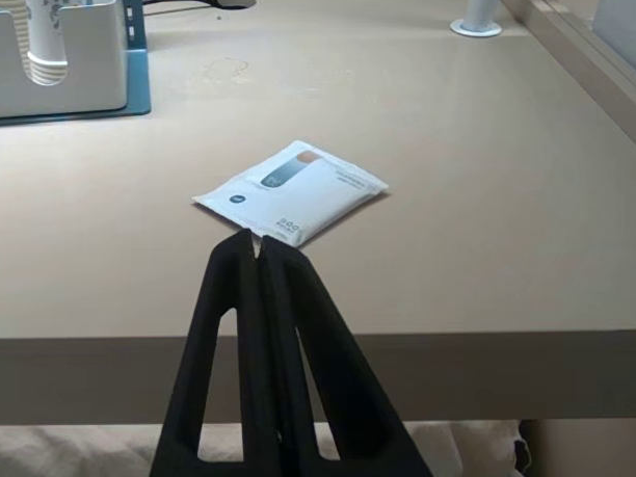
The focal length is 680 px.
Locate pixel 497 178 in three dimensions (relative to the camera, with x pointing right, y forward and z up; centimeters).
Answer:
(14.0, 58.8, 4.7)

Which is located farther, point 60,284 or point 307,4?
point 307,4

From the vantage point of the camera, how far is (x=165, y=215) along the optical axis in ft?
1.686

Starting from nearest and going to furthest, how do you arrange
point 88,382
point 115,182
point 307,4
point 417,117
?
1. point 88,382
2. point 115,182
3. point 417,117
4. point 307,4

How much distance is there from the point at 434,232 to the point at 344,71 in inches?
11.01

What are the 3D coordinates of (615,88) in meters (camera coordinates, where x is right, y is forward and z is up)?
(0.263, 0.685, 0.134)

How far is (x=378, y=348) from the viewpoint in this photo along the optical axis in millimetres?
442

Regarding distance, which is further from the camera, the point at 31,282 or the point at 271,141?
the point at 271,141

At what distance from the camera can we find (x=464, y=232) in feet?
1.728

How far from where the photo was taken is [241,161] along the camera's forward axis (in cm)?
58.4

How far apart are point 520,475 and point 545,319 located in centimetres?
38.8

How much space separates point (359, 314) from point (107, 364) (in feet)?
0.545

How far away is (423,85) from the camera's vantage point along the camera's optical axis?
719 mm

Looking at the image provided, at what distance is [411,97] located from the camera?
2.296 ft

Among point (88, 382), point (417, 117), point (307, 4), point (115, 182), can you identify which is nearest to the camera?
point (88, 382)

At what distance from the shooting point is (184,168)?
1.870 feet

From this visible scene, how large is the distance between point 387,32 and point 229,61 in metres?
0.195

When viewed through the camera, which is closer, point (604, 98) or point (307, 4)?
point (604, 98)

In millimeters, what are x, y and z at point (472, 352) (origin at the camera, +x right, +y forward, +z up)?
(95, 453, -74)

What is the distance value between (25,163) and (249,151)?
0.640 feet

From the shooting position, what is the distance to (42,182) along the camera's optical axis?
539mm

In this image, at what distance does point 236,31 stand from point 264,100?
184 mm

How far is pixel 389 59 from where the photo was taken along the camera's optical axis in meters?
0.767
